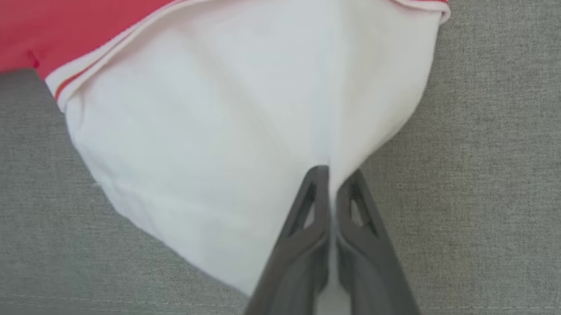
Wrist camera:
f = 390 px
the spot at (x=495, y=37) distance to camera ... 15.0 centimeters
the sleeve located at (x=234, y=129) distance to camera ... 14.6 centimeters
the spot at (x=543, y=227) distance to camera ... 14.3 centimeters
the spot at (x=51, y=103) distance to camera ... 19.8 centimeters
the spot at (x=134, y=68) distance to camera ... 16.1 centimeters
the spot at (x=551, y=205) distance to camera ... 14.3 centimeters
